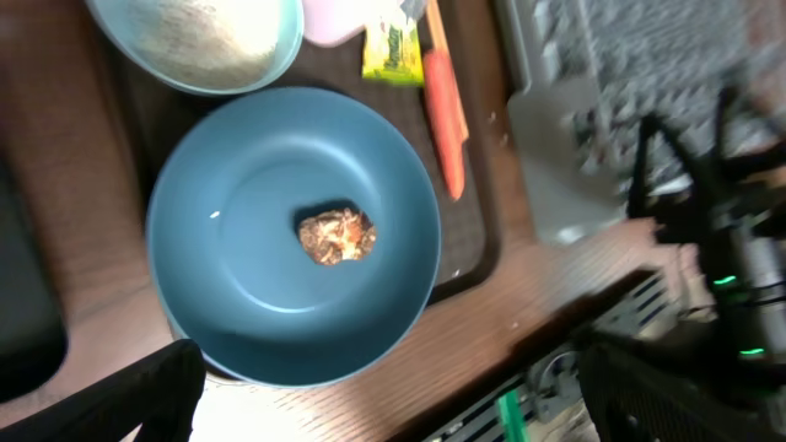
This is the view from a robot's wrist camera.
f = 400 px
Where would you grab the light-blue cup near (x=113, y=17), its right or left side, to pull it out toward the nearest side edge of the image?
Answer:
left
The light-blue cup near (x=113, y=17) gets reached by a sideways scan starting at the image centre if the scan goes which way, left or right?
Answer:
left
